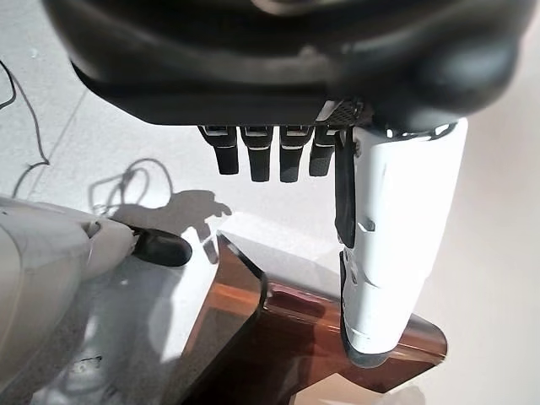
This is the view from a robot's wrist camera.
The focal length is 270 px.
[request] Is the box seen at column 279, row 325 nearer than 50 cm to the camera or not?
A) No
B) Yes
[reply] B) Yes
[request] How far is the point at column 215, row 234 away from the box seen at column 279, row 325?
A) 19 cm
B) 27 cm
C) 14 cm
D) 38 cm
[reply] D) 38 cm
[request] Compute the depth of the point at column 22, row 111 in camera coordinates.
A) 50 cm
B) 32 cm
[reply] A) 50 cm
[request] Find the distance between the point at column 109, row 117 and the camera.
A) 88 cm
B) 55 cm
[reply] B) 55 cm
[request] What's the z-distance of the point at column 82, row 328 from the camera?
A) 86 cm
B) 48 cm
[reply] B) 48 cm
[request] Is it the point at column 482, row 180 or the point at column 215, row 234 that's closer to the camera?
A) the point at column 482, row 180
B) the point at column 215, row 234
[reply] B) the point at column 215, row 234
